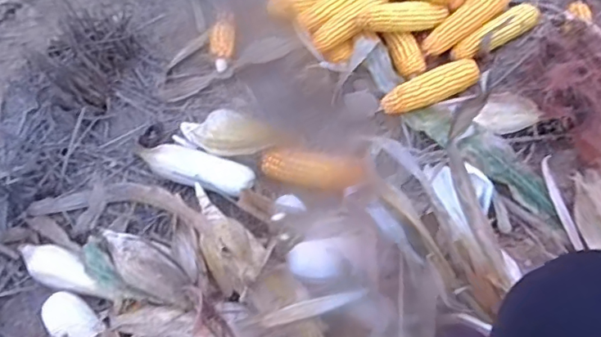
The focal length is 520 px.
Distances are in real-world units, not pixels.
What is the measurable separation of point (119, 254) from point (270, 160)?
265 mm

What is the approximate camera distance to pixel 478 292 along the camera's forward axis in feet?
2.345

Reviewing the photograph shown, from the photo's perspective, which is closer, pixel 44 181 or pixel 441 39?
pixel 44 181

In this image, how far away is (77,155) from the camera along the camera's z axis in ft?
2.806

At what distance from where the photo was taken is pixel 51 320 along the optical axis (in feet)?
2.297

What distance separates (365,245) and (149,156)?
38.5 cm

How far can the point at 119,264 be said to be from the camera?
72.4 centimetres

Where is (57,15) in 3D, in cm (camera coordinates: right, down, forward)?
(-37.9, -24.0, 81.2)

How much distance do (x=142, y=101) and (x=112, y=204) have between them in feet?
0.640

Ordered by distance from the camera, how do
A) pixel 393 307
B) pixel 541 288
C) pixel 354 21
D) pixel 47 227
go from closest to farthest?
pixel 541 288 → pixel 393 307 → pixel 47 227 → pixel 354 21

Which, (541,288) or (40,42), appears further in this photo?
(40,42)

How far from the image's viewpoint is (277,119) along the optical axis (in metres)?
0.924

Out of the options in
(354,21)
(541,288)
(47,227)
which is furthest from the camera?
(354,21)

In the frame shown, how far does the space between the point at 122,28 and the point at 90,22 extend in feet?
0.198

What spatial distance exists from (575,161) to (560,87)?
0.394 feet

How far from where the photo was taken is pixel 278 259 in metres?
0.679

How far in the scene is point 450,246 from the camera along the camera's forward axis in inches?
28.69

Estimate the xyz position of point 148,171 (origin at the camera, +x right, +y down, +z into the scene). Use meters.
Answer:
(-0.256, 0.005, 0.875)

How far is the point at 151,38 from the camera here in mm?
970

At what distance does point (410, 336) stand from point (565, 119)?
0.392 meters

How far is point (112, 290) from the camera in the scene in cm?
72.4

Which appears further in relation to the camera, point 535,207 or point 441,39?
point 441,39

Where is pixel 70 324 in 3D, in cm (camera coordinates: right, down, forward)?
(-31.1, 21.1, 70.2)
